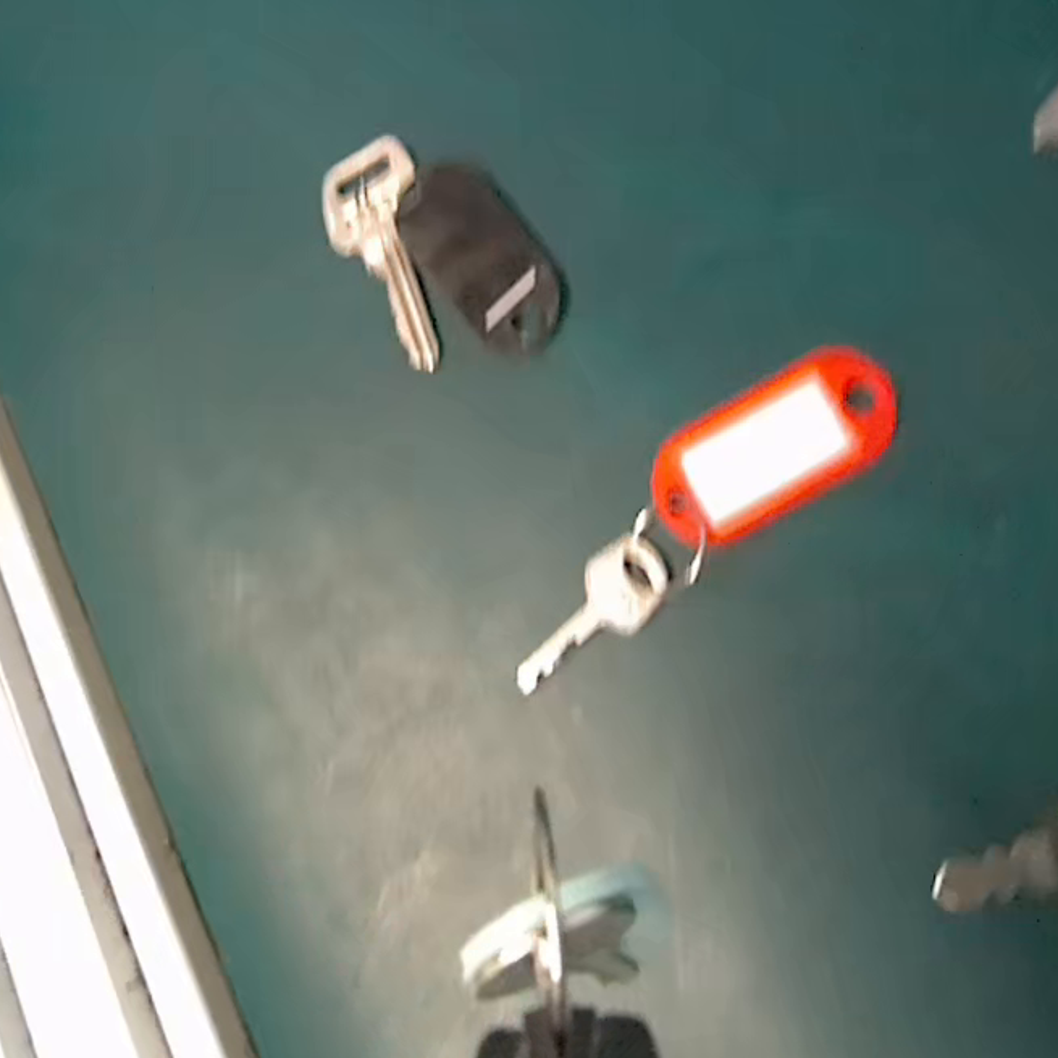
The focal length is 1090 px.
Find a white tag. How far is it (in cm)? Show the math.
Position in the image: (792, 438)
Edge pixels: (693, 492), (838, 408)
Span in pixels = √((838 - 693)² + (492 - 408)²) = 168 px
Real span ≈ 3.1 cm
Distance from the camera = focal length · real span / span in pixels = 1090 · 3.1 / 168 = 20.1 cm
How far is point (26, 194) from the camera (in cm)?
28.8
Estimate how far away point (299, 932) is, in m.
0.218
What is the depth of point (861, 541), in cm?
20.3
